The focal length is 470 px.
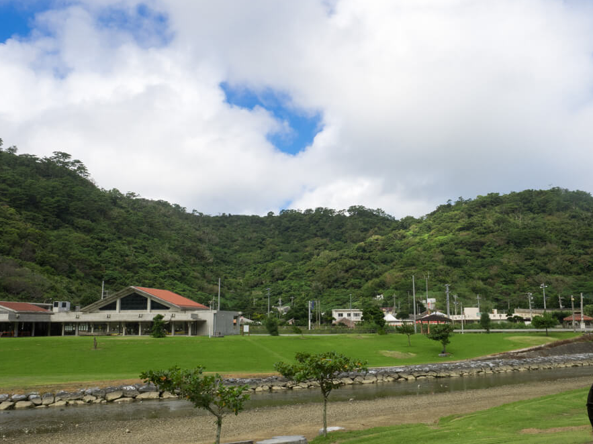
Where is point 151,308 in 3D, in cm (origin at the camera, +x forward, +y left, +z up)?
(6280, 1909, -1166)

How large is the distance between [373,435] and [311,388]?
19.3 metres

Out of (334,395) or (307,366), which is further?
(334,395)

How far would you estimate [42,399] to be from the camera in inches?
1202

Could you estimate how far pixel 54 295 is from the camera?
77.6 metres

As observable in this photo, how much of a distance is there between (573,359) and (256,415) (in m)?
42.4

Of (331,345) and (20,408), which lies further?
(331,345)

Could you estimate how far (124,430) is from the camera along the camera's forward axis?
23.0m

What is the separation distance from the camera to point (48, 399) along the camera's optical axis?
1206 inches

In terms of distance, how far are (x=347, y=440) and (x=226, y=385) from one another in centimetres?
2009

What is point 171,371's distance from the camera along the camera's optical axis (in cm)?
1741

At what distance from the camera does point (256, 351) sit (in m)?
47.1

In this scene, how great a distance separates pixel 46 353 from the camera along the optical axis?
4227 cm

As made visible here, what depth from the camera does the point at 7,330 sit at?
58.3 m

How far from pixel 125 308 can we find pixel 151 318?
4.35 metres

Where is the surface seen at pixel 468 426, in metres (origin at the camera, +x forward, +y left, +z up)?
(18.17, -6.96, -8.33)

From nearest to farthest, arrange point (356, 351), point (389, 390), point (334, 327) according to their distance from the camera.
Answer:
1. point (389, 390)
2. point (356, 351)
3. point (334, 327)

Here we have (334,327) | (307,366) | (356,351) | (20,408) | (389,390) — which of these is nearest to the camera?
(307,366)

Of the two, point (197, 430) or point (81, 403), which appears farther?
point (81, 403)

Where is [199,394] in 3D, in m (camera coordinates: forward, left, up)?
(17.27, 3.55, -6.42)

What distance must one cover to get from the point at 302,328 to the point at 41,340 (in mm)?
35260

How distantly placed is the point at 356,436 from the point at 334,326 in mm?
54124

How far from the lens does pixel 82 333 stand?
62.8 meters
